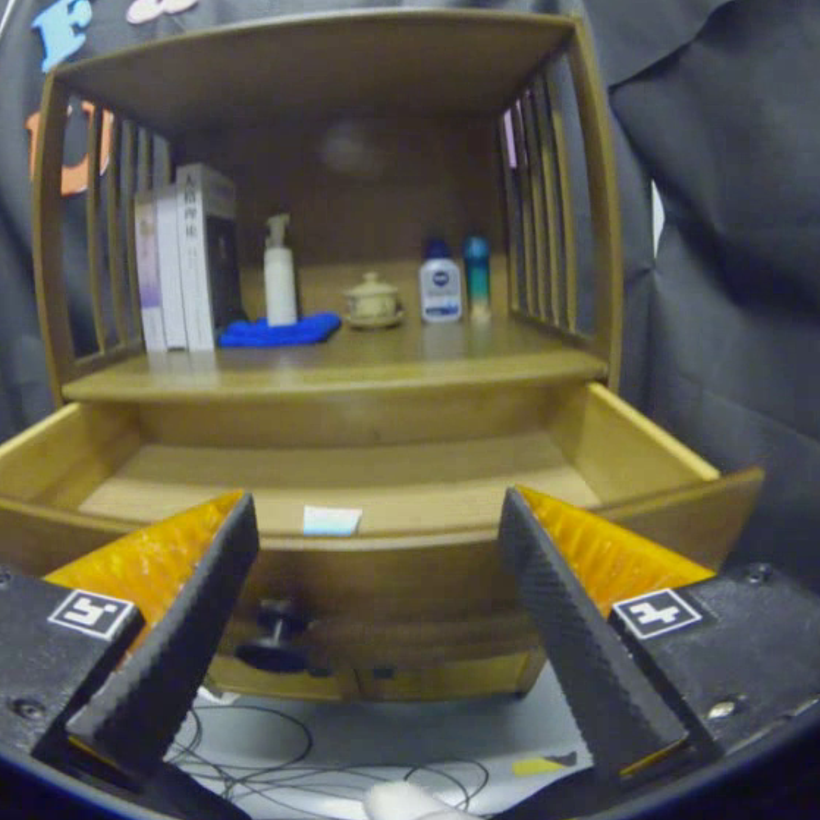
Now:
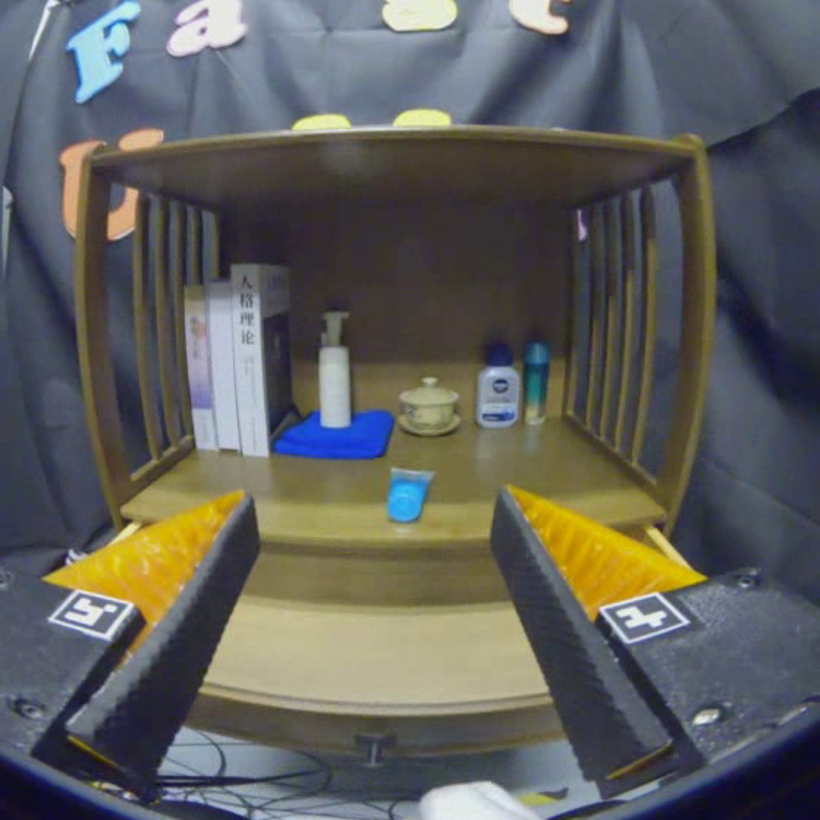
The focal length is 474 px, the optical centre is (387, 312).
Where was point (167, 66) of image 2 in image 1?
[127, 33]
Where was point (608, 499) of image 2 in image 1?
[545, 359]
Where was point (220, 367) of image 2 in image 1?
[167, 265]
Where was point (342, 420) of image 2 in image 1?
[288, 319]
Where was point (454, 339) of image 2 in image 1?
[394, 241]
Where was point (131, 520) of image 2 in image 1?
[71, 400]
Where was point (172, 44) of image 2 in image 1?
[131, 13]
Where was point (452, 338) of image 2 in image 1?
[392, 240]
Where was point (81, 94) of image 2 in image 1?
[46, 64]
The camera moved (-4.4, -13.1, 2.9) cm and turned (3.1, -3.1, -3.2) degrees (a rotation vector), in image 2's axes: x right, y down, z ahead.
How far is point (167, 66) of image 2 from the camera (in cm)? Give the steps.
Match in image 1: (127, 33)
Lens distortion: too large to triangulate
Depth by eye: about 97.9 cm
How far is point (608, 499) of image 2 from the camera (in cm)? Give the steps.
Match in image 1: (545, 359)
Lens distortion: too large to triangulate
Depth by eye: about 40.3 cm
